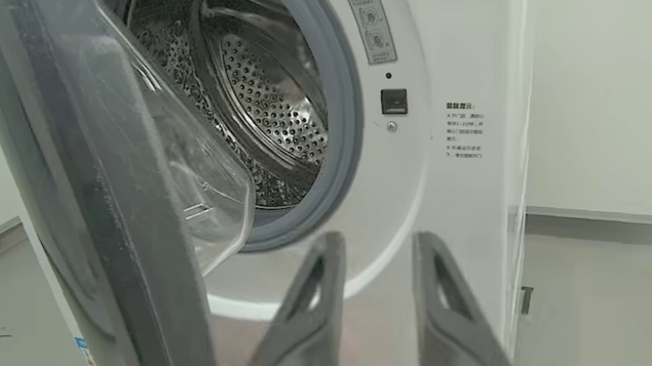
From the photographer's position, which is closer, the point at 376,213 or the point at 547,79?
the point at 376,213

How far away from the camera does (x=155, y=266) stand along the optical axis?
195 mm

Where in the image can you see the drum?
[235,80]

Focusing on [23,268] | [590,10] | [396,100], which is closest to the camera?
[396,100]

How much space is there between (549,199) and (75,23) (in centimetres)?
100.9

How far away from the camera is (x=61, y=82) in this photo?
16.3 centimetres

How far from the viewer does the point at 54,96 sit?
163 millimetres

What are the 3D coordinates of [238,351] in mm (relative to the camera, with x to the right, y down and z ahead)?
(-101, 191, 576)

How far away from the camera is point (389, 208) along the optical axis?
453 mm

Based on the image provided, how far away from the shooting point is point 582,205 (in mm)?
1000

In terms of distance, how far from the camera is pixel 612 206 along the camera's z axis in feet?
3.20

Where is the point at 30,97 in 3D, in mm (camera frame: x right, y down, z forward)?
(-93, -27, 163)

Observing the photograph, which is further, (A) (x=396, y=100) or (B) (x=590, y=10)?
(B) (x=590, y=10)

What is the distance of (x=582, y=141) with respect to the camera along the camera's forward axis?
94.7 cm

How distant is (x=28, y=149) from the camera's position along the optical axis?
0.18 meters

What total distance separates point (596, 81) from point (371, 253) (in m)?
0.66

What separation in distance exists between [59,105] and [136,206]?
0.04 meters

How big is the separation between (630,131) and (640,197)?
0.14 meters
